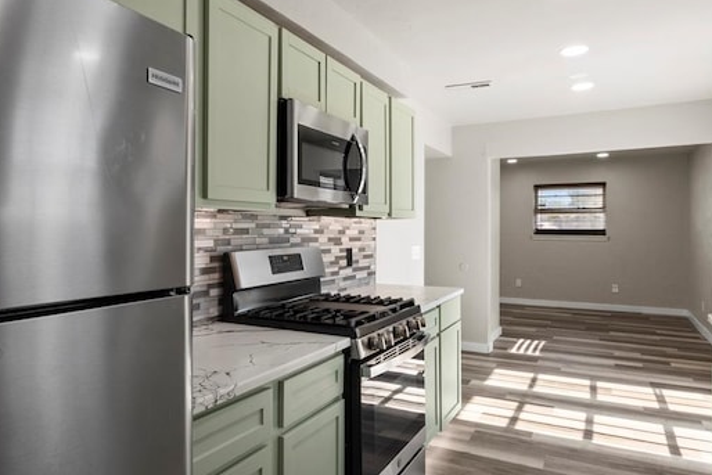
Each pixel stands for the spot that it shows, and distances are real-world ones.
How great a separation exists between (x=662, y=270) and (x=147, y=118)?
28.0 feet

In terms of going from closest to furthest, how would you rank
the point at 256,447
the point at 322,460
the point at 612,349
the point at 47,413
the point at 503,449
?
the point at 47,413 < the point at 256,447 < the point at 322,460 < the point at 503,449 < the point at 612,349

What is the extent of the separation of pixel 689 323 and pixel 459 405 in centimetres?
522

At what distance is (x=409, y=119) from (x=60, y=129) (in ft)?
9.68

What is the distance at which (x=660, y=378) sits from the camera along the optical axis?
4688 mm

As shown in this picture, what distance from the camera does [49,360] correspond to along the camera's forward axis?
713mm

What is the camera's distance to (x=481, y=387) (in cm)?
433

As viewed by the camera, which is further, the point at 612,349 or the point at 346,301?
the point at 612,349

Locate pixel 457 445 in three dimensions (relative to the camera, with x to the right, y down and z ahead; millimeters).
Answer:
(604, 1244, 3198)

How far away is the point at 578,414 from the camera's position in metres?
3.76

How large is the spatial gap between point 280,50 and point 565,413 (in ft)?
10.4

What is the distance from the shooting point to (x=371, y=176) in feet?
9.56

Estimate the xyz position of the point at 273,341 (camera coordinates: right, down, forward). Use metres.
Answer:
(-0.30, 0.38, 1.88)

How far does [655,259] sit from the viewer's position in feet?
25.9

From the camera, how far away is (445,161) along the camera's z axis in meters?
5.77

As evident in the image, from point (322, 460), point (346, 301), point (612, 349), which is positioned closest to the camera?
point (322, 460)

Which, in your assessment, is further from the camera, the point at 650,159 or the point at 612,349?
the point at 650,159

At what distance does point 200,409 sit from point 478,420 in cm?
278

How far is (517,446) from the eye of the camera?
10.5 ft

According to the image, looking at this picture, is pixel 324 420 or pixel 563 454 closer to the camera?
pixel 324 420

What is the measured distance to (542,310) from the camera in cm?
817

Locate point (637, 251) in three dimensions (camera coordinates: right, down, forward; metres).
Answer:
(4.18, 0.20, 7.99)

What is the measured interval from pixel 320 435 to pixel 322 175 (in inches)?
42.7
